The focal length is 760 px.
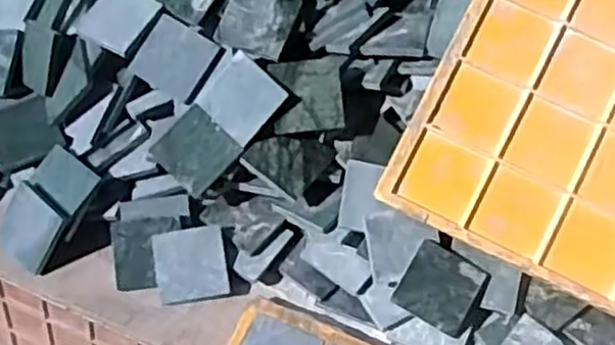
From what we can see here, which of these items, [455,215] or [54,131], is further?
[54,131]

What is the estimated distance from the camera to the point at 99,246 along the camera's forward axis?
56.7cm

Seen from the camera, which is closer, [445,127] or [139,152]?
[445,127]

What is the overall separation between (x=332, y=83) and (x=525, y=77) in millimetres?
133

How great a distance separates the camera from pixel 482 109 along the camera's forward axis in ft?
1.71

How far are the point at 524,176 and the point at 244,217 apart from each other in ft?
0.66

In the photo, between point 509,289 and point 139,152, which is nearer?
point 509,289

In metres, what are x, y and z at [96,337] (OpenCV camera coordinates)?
(-0.210, 0.164, 0.749)

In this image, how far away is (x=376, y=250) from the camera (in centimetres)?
52.6

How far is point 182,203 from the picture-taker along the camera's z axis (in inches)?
22.27

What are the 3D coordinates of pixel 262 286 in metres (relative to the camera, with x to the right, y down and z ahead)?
(-0.033, 0.083, 0.548)

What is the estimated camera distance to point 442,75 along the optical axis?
52.5 centimetres

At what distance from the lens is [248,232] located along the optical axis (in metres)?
0.56

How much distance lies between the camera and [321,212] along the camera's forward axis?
0.55 metres

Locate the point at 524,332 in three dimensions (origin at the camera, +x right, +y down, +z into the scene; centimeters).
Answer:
(14.6, 10.8, 51.0)

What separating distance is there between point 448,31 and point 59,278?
0.34m

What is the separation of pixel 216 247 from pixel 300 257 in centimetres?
6.2

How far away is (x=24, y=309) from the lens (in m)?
0.77

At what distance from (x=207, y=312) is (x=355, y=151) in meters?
0.16

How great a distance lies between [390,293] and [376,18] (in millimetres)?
201

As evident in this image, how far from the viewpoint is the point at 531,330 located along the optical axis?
0.51 m
